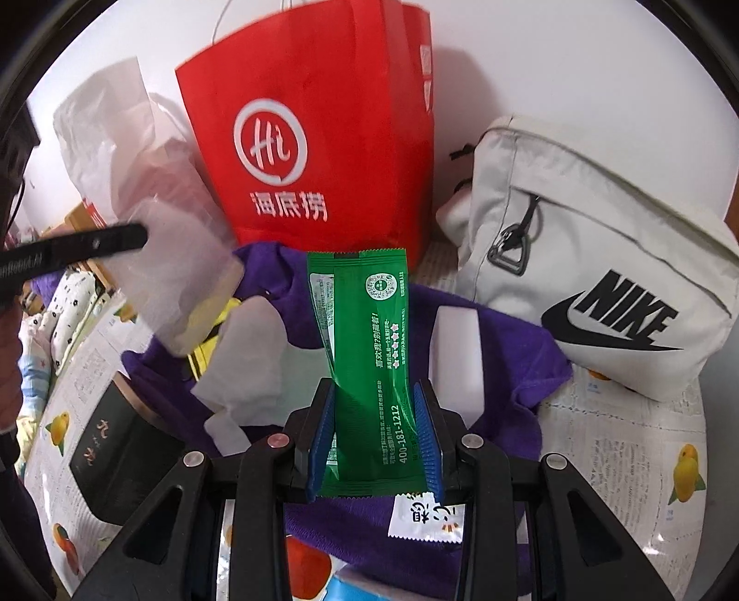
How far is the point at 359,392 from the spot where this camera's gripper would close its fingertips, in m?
0.014

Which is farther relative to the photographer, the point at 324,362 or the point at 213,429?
the point at 324,362

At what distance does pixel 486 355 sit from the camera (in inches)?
8.59

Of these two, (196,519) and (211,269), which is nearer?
(196,519)

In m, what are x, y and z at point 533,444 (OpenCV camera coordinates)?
(0.102, 0.084, 0.149)

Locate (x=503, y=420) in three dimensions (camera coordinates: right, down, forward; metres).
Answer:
(0.089, 0.074, 0.175)

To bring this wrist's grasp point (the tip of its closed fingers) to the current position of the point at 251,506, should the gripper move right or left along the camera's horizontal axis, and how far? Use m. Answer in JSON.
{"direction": "left", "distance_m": 0.029}

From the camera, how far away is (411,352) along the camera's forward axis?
238 millimetres

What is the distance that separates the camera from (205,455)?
64 mm

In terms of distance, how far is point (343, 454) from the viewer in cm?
10.7

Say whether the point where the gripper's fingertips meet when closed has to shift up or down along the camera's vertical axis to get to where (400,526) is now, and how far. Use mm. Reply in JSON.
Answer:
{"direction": "down", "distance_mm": 100}

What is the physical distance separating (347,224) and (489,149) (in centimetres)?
14.0

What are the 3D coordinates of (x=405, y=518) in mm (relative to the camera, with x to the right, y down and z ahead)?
(19, 131, 148)

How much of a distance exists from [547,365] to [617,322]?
0.228 feet

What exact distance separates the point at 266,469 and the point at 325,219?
0.224m

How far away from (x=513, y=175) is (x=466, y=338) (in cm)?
13.3

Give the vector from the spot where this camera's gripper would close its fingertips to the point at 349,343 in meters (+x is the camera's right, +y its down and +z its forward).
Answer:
(-0.013, -0.023, 0.002)

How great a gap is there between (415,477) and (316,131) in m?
0.229

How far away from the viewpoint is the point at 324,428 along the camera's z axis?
0.091 metres

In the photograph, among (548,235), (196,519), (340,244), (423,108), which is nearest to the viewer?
(196,519)

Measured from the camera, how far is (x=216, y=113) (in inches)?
7.36

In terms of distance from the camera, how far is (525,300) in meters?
0.204

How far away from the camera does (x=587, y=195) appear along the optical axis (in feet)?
0.490

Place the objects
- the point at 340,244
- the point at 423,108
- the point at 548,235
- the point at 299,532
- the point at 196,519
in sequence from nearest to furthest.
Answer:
the point at 196,519 → the point at 299,532 → the point at 548,235 → the point at 423,108 → the point at 340,244

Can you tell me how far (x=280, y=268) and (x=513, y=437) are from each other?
0.270 m

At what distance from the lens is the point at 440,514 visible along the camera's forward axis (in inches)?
5.39
